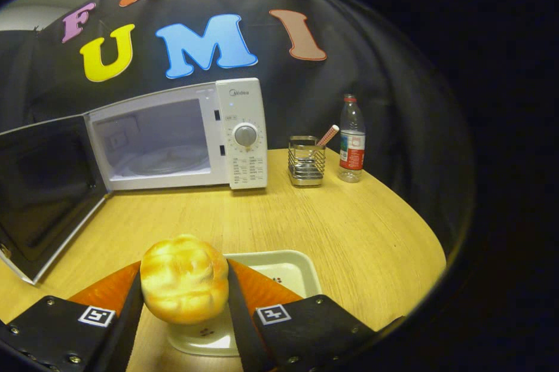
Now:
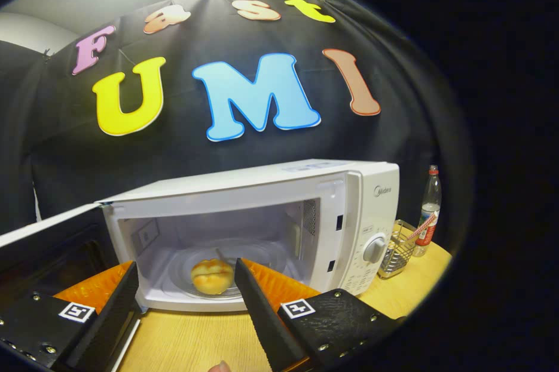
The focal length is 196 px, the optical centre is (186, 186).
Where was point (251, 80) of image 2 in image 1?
[201, 34]
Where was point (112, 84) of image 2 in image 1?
[95, 46]
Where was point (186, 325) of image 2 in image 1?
[135, 195]
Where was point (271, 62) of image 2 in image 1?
[218, 21]
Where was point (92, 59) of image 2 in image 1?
[78, 29]
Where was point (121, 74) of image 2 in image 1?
[101, 38]
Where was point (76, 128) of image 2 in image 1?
[68, 80]
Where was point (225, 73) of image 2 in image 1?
[180, 31]
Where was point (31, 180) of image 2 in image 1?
hidden
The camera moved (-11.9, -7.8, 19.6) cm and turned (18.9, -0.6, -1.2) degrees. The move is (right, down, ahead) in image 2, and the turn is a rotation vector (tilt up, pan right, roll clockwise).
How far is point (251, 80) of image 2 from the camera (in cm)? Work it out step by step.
Same point in image 1: (201, 34)
Lens distortion: too large to triangulate
Depth: about 46.4 cm
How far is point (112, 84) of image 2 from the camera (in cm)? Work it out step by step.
Same point in image 1: (95, 46)
Lens distortion: too large to triangulate
Depth: about 59.8 cm
